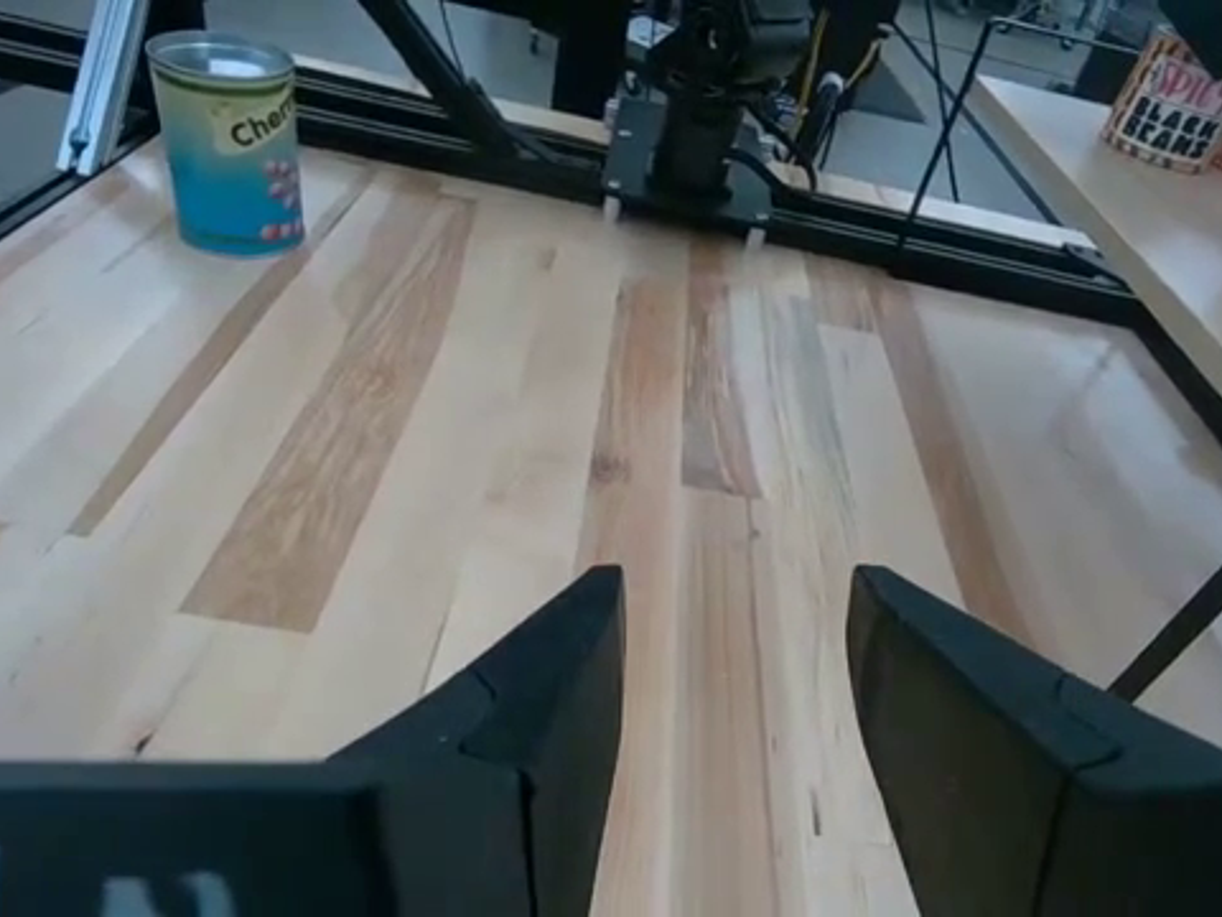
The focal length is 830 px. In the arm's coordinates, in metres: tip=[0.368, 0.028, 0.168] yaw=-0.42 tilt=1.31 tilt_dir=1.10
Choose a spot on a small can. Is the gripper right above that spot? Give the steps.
Small can: pixel (222, 77)
Spot straight below the gripper: below the image
Offset right in the image ≈ -0.223 m
Offset up in the image ≈ 0.358 m
Image right, in the arm's axes = (cos(yaw), sin(yaw)) = (cos(-0.42), sin(-0.42)) = (0.913, -0.408)
Image up, in the arm's axes = (-sin(yaw), cos(yaw)) = (0.408, 0.913)
Move = offset right × image right + offset up × image up = -0.223 × (0.913, -0.408) + 0.358 × (0.408, 0.913) = (-0.058, 0.418) m
New position = tip + move = (0.368, 0.028) + (-0.058, 0.418) = (0.310, 0.446) m
Length of the move = √((-0.058)² + 0.418²) = 0.422 m
Lined up (within 0.02 m)? 0.422 ≥ 0.02, so no
